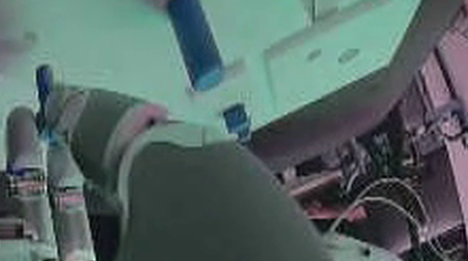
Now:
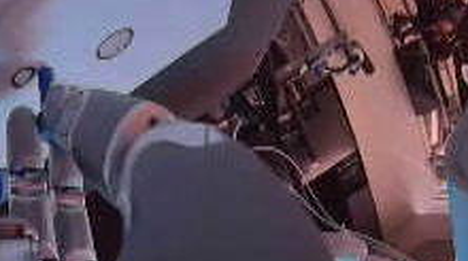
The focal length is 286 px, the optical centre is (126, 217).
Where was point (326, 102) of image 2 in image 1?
[439, 168]
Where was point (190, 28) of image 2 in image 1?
[372, 60]
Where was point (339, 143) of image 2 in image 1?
[450, 211]
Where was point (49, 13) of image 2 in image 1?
[341, 27]
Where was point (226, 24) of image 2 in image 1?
[388, 62]
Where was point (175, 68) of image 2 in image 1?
[350, 89]
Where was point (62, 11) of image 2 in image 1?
[345, 28]
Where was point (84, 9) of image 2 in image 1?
[349, 31]
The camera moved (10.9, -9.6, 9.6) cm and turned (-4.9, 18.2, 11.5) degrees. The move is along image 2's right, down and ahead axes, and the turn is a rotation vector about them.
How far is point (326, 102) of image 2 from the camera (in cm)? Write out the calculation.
Same point in image 1: (439, 168)
Lens distortion: too large to triangulate
Depth ≈ 122.9 cm
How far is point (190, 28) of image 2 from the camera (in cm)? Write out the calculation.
Same point in image 1: (372, 60)
Lens distortion: too large to triangulate
Depth ≈ 18.8 cm
